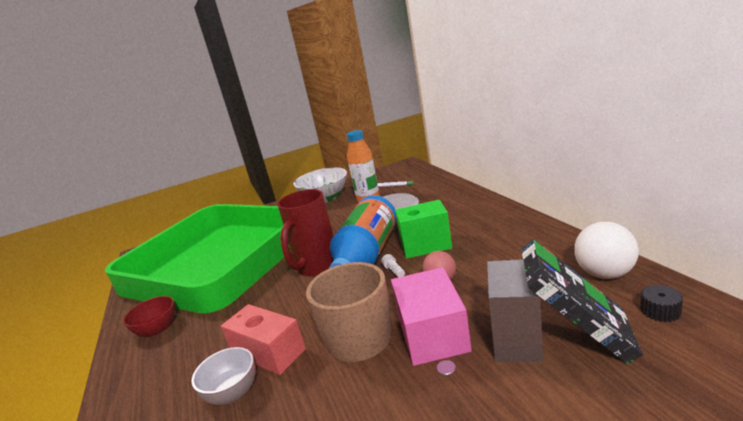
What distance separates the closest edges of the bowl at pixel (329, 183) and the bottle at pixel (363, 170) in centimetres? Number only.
2
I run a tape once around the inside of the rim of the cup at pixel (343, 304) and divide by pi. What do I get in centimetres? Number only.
8
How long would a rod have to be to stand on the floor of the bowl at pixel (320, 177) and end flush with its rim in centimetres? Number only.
4
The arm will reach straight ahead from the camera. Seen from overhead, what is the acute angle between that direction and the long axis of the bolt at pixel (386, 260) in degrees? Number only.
18
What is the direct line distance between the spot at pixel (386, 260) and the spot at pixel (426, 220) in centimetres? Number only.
8
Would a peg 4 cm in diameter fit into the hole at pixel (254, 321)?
no
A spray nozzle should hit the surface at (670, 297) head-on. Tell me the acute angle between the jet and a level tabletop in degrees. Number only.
90
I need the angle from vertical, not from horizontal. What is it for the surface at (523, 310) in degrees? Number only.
0
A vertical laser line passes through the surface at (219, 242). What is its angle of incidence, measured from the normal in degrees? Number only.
0
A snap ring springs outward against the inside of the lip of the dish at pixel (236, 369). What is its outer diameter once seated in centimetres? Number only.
6
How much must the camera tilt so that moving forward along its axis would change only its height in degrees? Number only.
66
